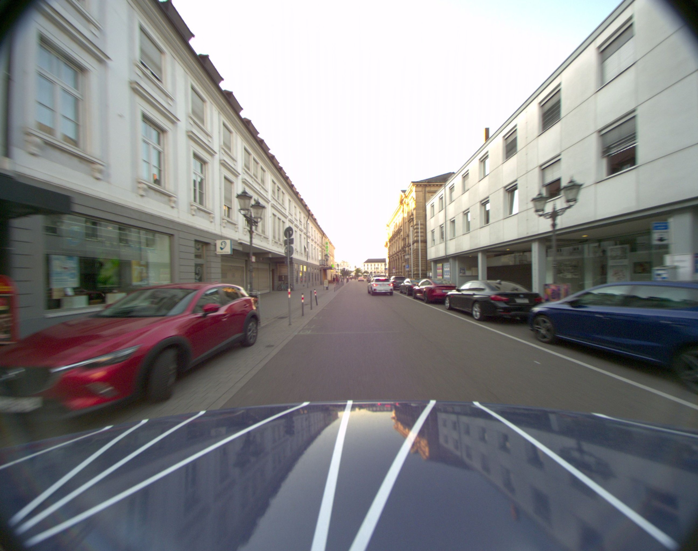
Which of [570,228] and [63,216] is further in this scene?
[570,228]

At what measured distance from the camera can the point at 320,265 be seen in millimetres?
48444

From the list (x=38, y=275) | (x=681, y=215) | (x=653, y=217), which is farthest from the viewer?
(x=653, y=217)

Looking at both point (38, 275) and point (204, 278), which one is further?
point (204, 278)

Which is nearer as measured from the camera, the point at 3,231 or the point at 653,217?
the point at 3,231

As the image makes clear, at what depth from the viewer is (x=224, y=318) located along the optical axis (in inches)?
188

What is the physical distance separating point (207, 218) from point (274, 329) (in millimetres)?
7165

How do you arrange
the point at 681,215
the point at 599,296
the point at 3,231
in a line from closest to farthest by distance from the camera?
1. the point at 599,296
2. the point at 3,231
3. the point at 681,215

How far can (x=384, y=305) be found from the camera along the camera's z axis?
13.9m

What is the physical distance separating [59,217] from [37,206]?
32cm

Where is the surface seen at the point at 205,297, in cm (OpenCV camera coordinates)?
(-265, 35, 448)

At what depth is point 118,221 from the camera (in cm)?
734

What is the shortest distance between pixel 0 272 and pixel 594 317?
11315mm

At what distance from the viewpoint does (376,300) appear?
54.1ft

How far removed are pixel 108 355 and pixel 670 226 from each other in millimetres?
14079

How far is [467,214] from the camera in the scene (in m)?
22.7

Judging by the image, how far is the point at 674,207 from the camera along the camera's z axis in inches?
309

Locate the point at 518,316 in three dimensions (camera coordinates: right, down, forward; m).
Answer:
(5.01, 1.14, 7.30)

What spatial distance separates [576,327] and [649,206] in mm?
7811

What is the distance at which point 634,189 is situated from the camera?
8843mm

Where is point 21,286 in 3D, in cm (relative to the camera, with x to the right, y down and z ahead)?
(-699, 17, 520)

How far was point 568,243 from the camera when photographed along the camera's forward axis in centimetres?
1450

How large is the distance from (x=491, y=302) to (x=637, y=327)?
3983 mm
